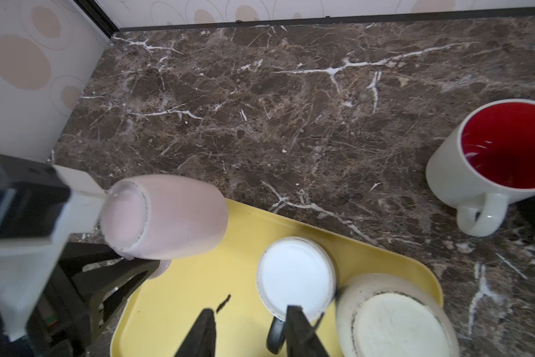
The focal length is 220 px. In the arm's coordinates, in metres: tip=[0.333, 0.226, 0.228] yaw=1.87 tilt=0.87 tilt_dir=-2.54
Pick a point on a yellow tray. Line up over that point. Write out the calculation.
Yellow tray: at (199, 280)
Spot straight below the gripper: (290, 299)
Offset right in the image ≈ -0.151 m
Offset up in the image ≈ 0.014 m
Image right, in the arm's axes = (cos(yaw), sin(yaw)) = (cos(1.87), sin(1.87)) = (-0.295, 0.956)
Image up, in the arm's axes = (-sin(yaw), cos(yaw)) = (-0.956, -0.295)
Move = offset right * image right + offset up * image up = -0.151 * (-0.295, 0.956) + 0.014 * (-0.956, -0.295) = (0.031, -0.148) m
Goal = tip + move = (0.333, 0.226) + (0.031, -0.148) = (0.364, 0.078) m
Length of the move = sqrt(0.031^2 + (-0.148)^2) = 0.151 m
Lined up already (within 0.02 m)? 0.151 >= 0.02, so no
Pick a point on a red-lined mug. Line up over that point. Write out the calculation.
Red-lined mug: at (501, 159)
Spot straight below the gripper: (290, 299)
Offset right in the image ≈ 0.235 m
Offset up in the image ≈ 0.134 m
Image right, in the arm's axes = (cos(yaw), sin(yaw)) = (cos(1.87), sin(1.87)) = (-0.295, 0.956)
Image up, in the arm's axes = (-sin(yaw), cos(yaw)) = (-0.956, -0.295)
Move = offset right * image right + offset up * image up = 0.235 * (-0.295, 0.956) + 0.134 * (-0.956, -0.295) = (-0.197, 0.185) m
Goal = tip + move = (0.333, 0.226) + (-0.197, 0.185) = (0.136, 0.411) m
Length of the move = sqrt((-0.197)^2 + 0.185^2) = 0.270 m
Lined up already (within 0.02 m)? 0.270 >= 0.02, so no
